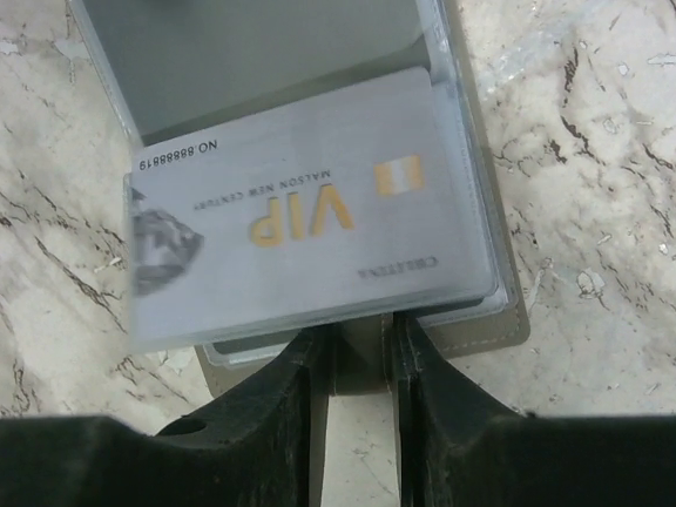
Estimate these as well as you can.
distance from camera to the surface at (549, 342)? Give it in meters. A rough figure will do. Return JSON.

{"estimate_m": 0.15}

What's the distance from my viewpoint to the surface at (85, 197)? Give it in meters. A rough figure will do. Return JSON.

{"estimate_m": 0.18}

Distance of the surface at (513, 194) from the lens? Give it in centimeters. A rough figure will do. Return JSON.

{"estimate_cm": 14}

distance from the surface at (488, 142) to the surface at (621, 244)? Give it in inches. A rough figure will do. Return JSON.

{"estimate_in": 2}

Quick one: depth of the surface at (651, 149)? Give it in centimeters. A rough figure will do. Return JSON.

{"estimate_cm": 13}

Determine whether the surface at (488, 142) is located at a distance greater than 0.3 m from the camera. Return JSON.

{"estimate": false}

